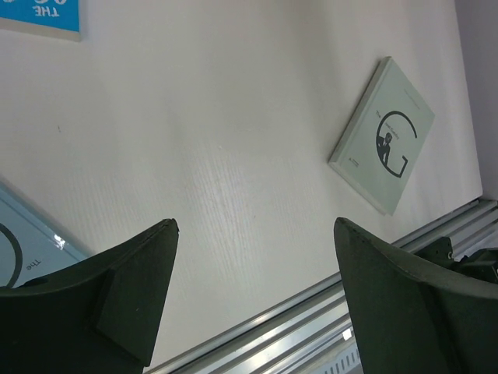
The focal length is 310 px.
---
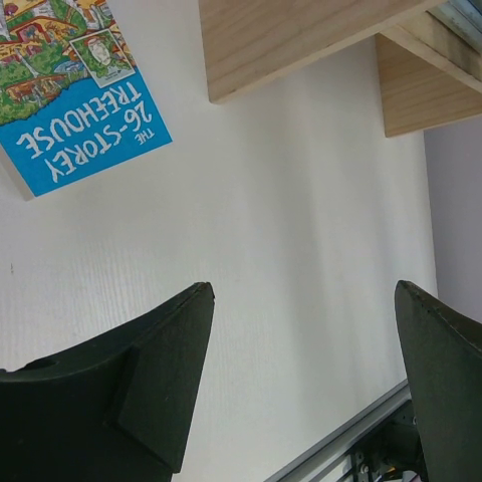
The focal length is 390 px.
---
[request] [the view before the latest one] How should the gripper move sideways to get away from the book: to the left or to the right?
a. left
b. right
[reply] a
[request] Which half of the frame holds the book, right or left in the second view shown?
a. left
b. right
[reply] a
